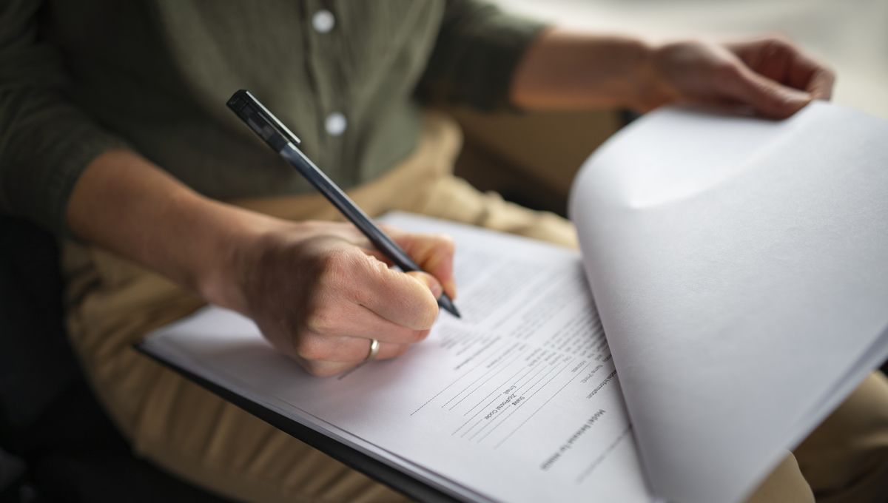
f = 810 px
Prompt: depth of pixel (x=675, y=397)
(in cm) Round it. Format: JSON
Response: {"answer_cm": 28}

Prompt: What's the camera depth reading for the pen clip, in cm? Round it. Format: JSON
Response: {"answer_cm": 33}

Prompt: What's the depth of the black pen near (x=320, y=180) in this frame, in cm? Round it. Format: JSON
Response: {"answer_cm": 34}

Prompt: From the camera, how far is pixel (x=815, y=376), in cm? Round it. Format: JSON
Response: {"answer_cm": 27}

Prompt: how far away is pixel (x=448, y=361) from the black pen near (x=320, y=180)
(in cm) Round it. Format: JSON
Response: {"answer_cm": 9}

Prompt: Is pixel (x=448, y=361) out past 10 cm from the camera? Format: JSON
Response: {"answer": true}

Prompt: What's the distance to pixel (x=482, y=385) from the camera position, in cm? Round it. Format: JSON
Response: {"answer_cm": 32}

